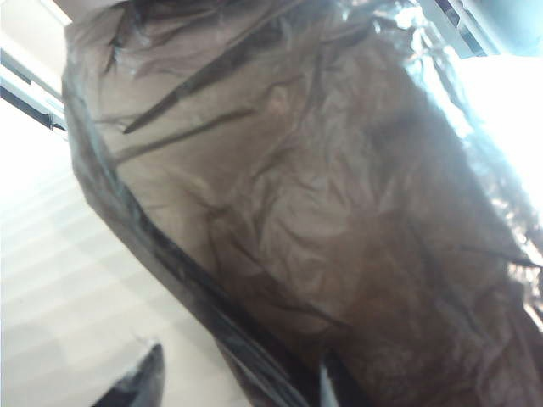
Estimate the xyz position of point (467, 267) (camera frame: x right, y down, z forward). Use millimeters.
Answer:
(43, 14, 87)

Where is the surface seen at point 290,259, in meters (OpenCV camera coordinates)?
(0.003, 0.015, 0.101)

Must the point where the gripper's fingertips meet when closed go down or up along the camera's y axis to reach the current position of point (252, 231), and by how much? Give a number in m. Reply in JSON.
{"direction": "up", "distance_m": 0.030}

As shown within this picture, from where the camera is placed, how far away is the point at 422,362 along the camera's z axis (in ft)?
0.316

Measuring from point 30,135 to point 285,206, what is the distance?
338 millimetres

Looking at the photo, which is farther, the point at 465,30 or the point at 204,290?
the point at 465,30

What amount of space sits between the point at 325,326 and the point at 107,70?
100mm

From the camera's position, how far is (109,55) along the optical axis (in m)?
0.121

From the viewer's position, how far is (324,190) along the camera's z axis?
0.322ft

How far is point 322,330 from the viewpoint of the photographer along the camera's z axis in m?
0.100

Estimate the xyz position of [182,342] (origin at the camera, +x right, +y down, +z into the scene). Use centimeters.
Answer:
(-2.9, 4.2, 11.6)

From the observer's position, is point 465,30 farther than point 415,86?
Yes

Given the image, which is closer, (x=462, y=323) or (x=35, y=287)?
(x=462, y=323)

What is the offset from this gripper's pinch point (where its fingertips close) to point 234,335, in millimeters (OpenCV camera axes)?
(-2, -4, 6)

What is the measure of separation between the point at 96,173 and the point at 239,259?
0.146 feet

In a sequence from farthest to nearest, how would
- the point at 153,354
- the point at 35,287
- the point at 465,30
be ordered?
the point at 465,30, the point at 35,287, the point at 153,354

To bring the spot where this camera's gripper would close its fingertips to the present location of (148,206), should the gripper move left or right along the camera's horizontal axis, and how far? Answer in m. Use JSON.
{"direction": "left", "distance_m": 0.026}

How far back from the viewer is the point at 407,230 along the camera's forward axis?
0.298 feet

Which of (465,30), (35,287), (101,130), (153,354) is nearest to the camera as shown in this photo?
(153,354)

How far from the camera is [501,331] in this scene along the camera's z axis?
8.7cm

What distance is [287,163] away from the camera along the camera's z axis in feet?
0.340

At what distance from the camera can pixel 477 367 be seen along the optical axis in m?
0.091

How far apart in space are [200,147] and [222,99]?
0.051 ft

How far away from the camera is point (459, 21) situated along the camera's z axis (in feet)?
16.677

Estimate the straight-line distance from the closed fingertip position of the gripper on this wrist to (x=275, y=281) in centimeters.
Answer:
2.1

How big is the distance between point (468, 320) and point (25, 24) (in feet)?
1.471

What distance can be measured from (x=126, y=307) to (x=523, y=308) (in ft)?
0.362
